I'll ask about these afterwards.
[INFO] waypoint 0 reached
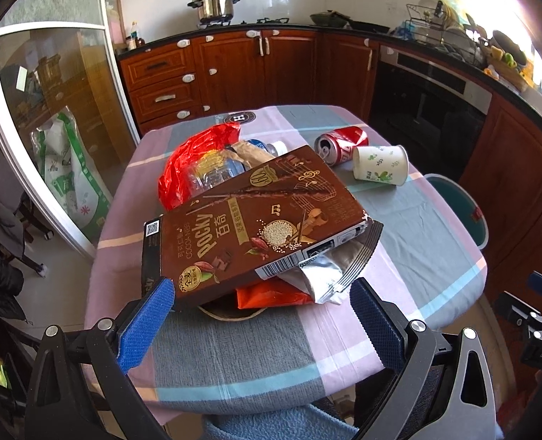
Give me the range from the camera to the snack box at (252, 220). 16.9 centimeters
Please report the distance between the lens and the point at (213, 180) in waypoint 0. 26.4 centimeters
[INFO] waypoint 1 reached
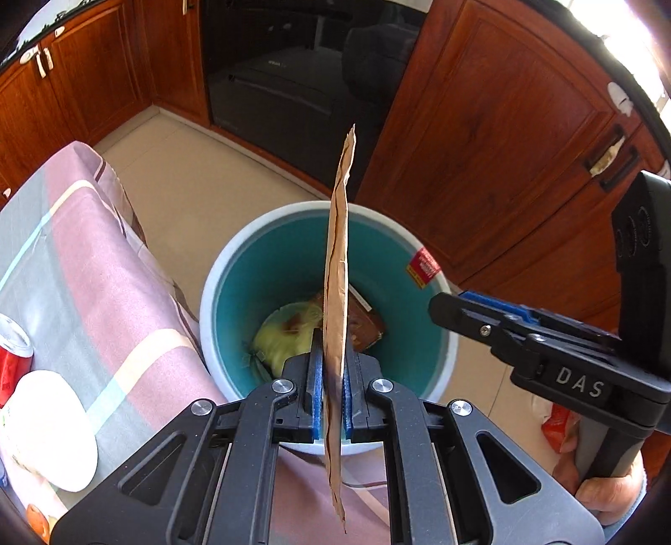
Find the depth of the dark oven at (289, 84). 46.9 centimeters
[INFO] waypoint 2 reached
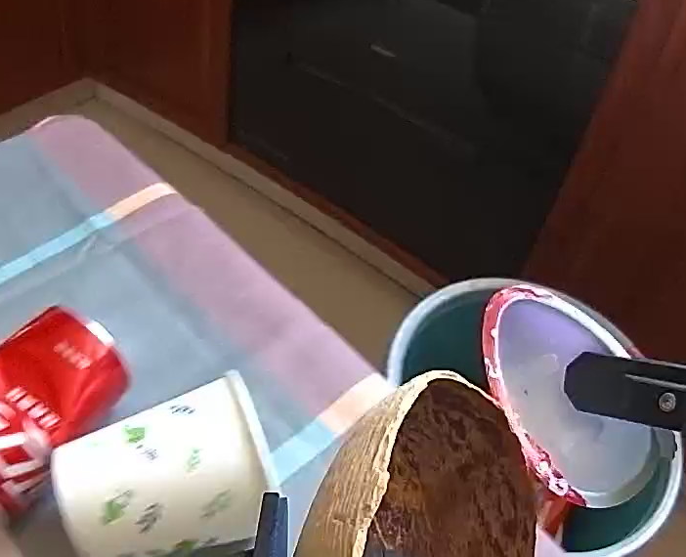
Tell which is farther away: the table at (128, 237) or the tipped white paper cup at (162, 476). the table
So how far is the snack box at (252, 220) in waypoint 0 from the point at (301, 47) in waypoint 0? 140.1 centimeters
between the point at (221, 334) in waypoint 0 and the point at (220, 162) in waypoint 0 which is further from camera the point at (220, 162) in waypoint 0
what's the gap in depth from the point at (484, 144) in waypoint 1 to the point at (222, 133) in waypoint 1 41.0 centimeters
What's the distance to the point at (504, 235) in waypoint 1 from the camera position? 44.5 centimeters
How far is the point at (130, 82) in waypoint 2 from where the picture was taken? 123.9 centimeters
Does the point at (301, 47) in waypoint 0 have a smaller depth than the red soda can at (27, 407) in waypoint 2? no
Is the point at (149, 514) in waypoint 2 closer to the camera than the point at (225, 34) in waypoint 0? yes
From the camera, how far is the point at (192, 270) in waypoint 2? 35.5 centimeters
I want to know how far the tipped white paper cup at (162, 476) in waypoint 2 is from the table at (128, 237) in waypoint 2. 20.6 centimeters
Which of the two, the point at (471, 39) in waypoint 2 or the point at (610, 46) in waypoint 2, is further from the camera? the point at (471, 39) in waypoint 2
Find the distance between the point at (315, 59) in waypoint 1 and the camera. 38.4 centimeters
